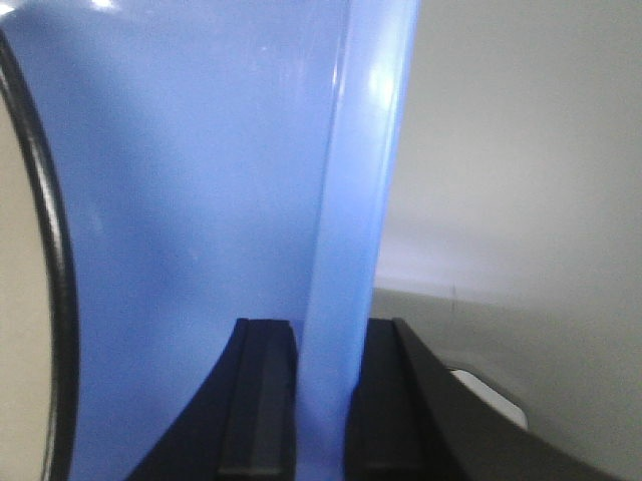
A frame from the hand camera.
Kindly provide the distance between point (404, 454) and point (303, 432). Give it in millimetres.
about 25 mm

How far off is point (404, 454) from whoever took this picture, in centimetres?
about 7.7 cm

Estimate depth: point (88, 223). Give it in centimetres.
about 16.5 cm

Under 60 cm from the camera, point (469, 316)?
no

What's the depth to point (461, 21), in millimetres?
about 1035 mm

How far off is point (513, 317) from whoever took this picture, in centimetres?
about 103.4 cm

